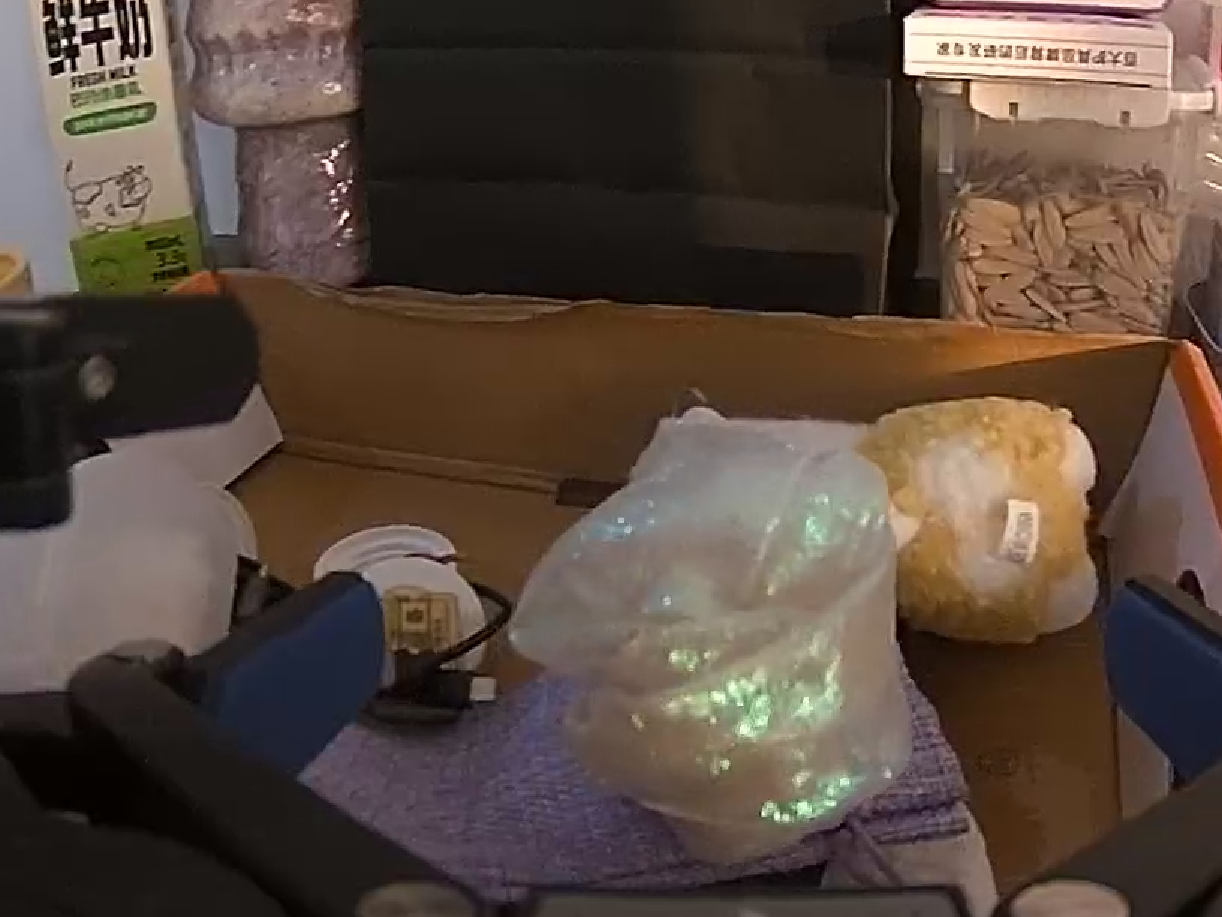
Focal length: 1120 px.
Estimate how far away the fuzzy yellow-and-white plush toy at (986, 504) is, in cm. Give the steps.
Physical span ~ 5.3 cm
Edge pixels: (970, 399), (1008, 645)
Span in the image = sqrt((1008 - 970)**2 + (645 - 399)**2) = 249 px
Depth = focal length * physical span / span in the image = 1120 * 5.3 / 249 = 23.8 cm
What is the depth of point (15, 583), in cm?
19.1
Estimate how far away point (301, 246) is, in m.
0.554
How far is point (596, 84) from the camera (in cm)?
47.6
